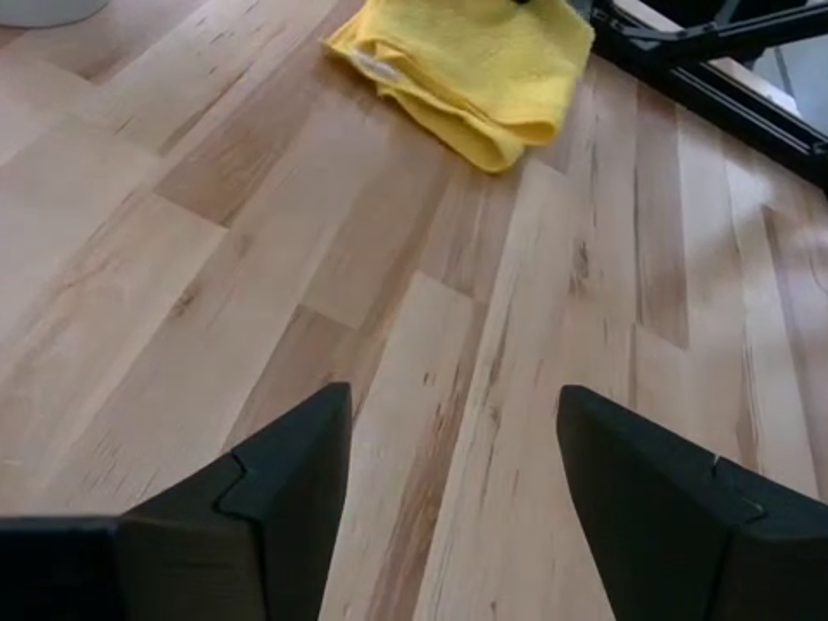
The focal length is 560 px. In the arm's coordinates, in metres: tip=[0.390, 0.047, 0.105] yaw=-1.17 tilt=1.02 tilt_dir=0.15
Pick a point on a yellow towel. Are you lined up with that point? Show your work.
Yellow towel: at (476, 61)
Where the gripper would land, going straight down: (317, 553)
Error right in the image ≈ 0.069 m
Error up in the image ≈ 0.315 m
Image right, in the arm's axes = (cos(yaw), sin(yaw)) = (cos(-1.17), sin(-1.17)) = (0.390, -0.921)
Image up, in the arm's axes = (-sin(yaw), cos(yaw)) = (0.921, 0.390)
Move = error right * image right + error up * image up = 0.069 * (0.390, -0.921) + 0.315 * (0.921, 0.390) = (0.317, 0.059) m
Goal = tip + move = (0.390, 0.047) + (0.317, 0.059) = (0.707, 0.106) m
Length of the move = sqrt(0.317^2 + 0.059^2) = 0.322 m
Lined up (within 0.02 m)? 0.322 >= 0.02, so no
